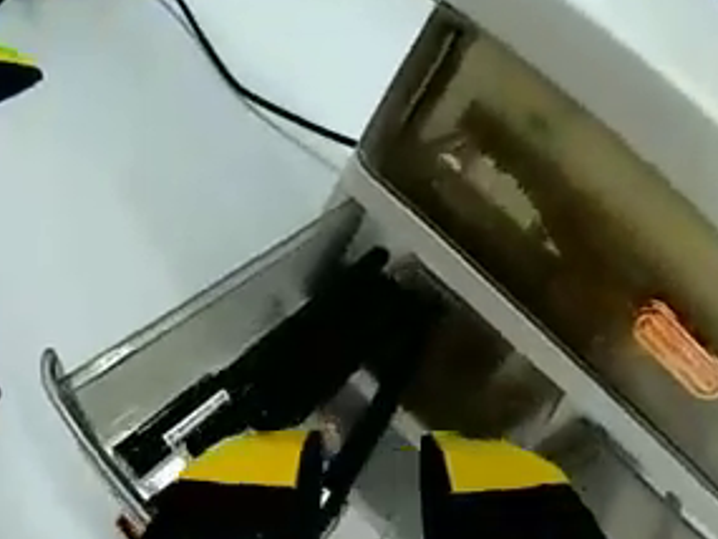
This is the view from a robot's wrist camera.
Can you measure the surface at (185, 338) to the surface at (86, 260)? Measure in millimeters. 161 millimeters
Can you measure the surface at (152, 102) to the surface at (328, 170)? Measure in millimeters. 150 millimeters
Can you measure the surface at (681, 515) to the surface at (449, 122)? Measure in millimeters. 152 millimeters
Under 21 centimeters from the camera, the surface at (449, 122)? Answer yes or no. Yes
